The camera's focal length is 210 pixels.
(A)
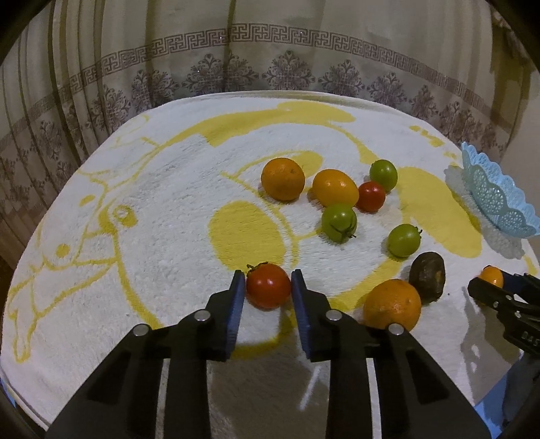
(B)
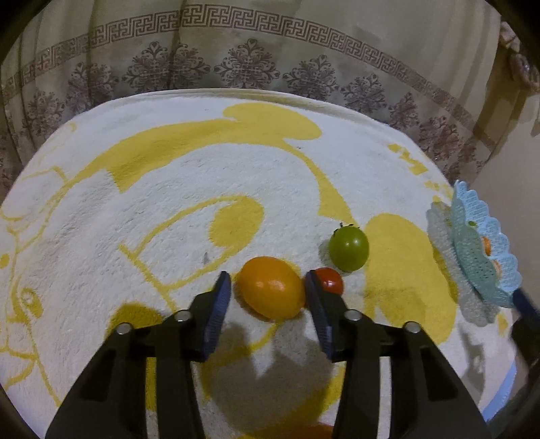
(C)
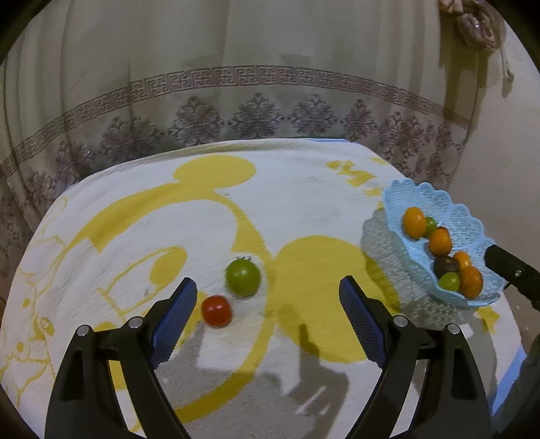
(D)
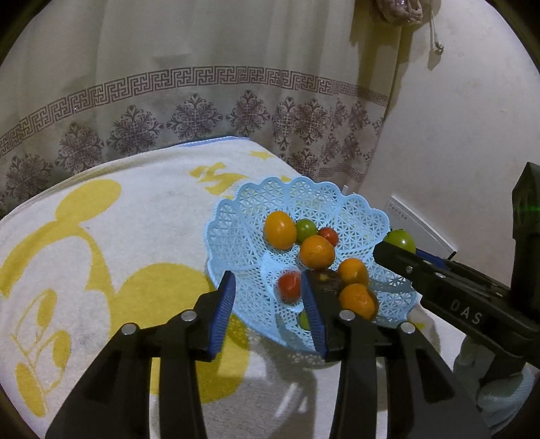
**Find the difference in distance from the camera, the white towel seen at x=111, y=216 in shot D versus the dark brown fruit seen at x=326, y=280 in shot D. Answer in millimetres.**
Approx. 62 mm.

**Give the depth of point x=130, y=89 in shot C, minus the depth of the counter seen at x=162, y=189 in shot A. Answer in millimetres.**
119 mm.

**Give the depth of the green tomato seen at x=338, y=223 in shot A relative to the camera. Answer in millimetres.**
Approx. 145 mm.

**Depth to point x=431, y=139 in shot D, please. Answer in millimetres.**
Approx. 600 mm.

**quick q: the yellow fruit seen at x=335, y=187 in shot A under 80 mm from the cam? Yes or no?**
No.

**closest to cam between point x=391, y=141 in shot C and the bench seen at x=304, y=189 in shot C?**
The bench seen at x=304, y=189 in shot C.

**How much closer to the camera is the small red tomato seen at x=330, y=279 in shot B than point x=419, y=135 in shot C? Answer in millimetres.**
359 mm.

